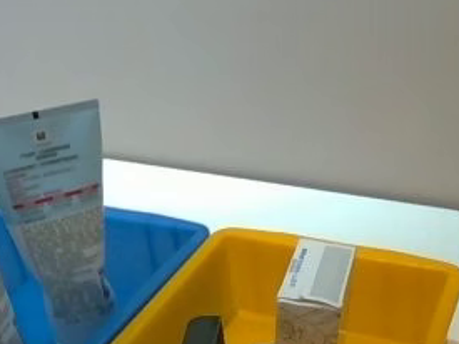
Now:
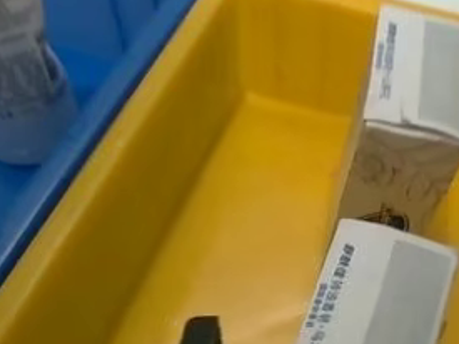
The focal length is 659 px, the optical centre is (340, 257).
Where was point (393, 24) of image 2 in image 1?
[304, 248]
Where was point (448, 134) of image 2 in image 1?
[326, 303]
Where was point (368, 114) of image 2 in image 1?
[279, 295]
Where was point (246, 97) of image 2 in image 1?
[238, 312]
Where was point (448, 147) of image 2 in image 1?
[327, 312]
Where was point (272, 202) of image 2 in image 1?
out of view
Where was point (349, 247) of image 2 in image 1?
out of view
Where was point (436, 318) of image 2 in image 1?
out of view
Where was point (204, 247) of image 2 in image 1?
out of view
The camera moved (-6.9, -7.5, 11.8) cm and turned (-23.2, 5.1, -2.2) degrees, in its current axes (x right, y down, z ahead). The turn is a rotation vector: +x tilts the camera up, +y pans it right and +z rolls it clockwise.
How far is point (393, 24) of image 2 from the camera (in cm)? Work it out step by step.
In image 1: (304, 248)
Lens distortion: small
With the camera's turn undone = (304, 248) rotated by (23.2, -5.1, 2.2) degrees = (244, -41)
Shift in x = 244 - 393 = -149 px
Pixels from centre = 244 - 340 = -96 px
Depth = (focal length * move right - pixels from centre * move ahead) / shift = (659 * (-6.9) - (-96) * 11.8) / (-149) = (-4547.1 - (-1132.8)) / (-149) = -3414.3 / (-149) = 22.9 cm
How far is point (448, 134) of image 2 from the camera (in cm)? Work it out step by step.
In image 1: (326, 303)
Lens distortion: small
With the camera's turn undone = (326, 303) rotated by (23.2, -5.1, 2.2) degrees = (267, 25)
Shift in x = 267 - 448 = -181 px
Pixels from centre = 267 - 340 = -73 px
Depth = (focal length * move right - pixels from centre * move ahead) / shift = (659 * (-6.9) - (-73) * 11.8) / (-181) = (-4547.1 - (-861.4)) / (-181) = -3685.7 / (-181) = 20.4 cm
